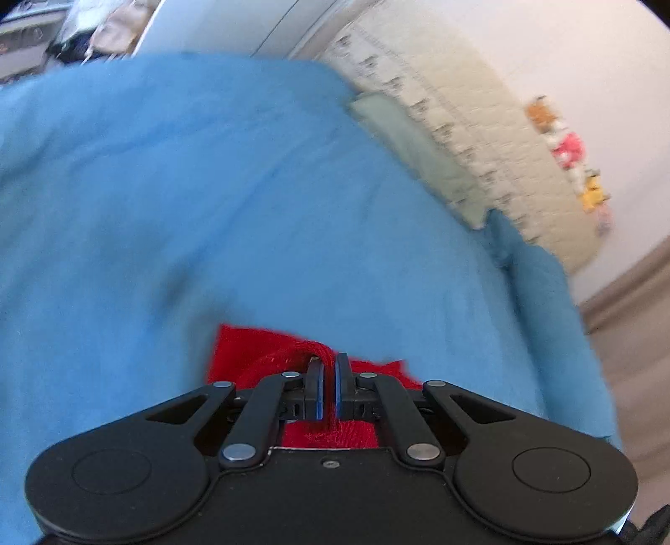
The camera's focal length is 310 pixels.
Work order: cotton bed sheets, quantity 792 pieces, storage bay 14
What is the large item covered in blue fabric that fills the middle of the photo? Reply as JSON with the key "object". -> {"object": "bed"}
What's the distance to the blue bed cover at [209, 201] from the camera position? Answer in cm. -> 29 cm.
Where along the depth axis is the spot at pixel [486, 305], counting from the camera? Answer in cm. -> 73 cm.
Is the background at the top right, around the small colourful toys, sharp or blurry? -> Blurry
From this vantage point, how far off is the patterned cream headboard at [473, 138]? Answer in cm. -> 120 cm.
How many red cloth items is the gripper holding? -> One
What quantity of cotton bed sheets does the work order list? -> 792 pieces
